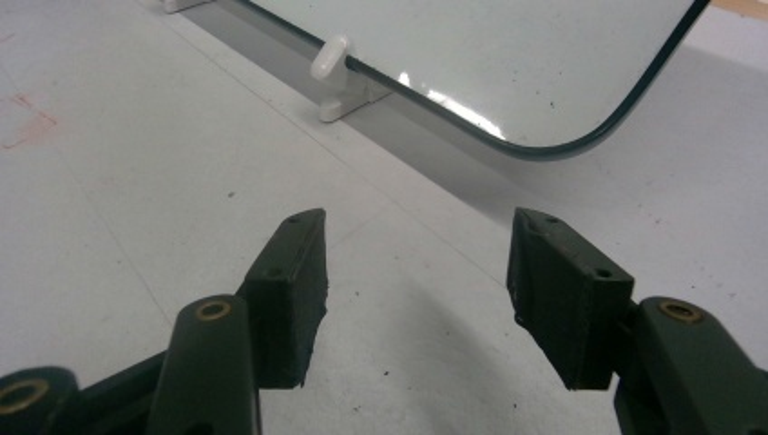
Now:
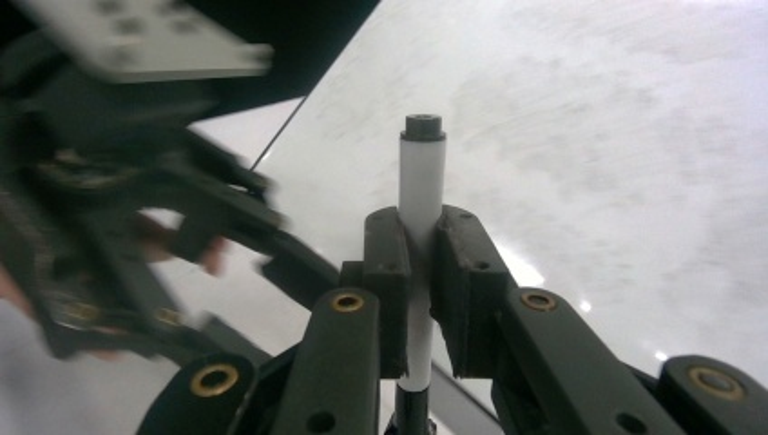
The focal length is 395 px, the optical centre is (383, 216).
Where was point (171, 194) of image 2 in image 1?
out of view
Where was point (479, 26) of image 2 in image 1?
out of view
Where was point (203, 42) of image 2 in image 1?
out of view
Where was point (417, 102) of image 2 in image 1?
out of view
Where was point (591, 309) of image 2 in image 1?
out of view
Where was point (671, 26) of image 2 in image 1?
out of view
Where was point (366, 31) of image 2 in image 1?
out of view
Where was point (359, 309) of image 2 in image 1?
on the gripper
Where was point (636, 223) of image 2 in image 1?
out of view
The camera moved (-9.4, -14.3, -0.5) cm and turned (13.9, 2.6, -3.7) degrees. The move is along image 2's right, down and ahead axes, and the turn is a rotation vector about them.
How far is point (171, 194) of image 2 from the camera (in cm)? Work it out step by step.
Match in image 1: out of view, so can't triangulate
Depth by eye ≈ 15.2 cm
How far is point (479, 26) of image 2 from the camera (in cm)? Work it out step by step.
Match in image 1: out of view, so can't triangulate
Depth by eye ≈ 30.2 cm
